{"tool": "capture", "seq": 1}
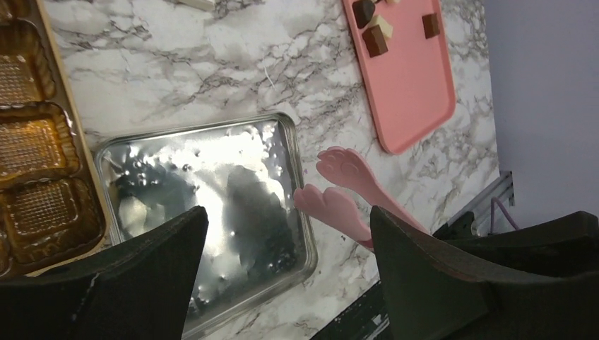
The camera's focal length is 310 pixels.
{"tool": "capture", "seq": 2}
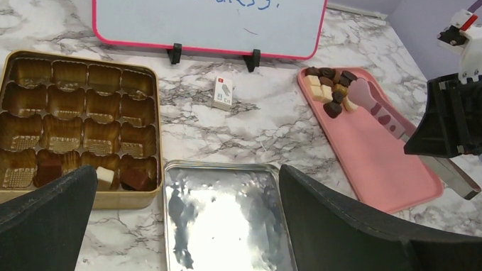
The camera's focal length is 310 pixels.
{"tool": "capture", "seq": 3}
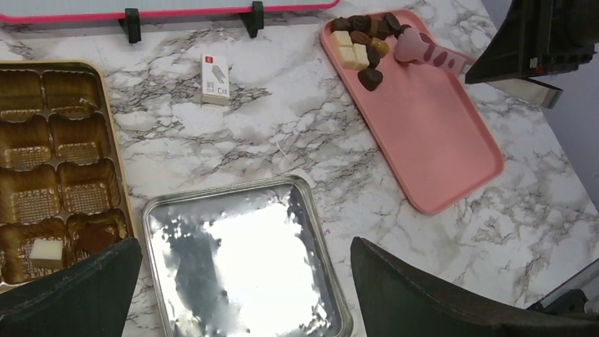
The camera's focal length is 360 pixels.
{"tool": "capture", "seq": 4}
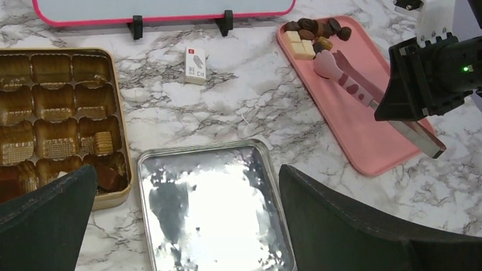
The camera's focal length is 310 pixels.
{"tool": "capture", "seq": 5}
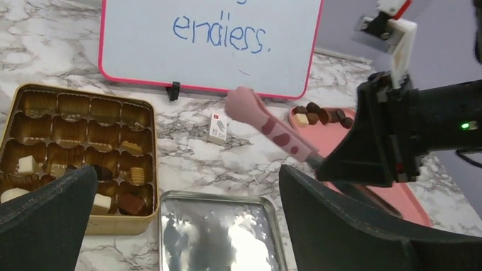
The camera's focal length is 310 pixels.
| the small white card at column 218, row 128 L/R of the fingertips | Right. |
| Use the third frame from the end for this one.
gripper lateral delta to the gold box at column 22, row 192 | 19.1 centimetres to the left. |
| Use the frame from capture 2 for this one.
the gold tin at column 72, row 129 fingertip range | 26.9 centimetres. |
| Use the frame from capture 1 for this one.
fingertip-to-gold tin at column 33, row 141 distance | 17.8 centimetres. |
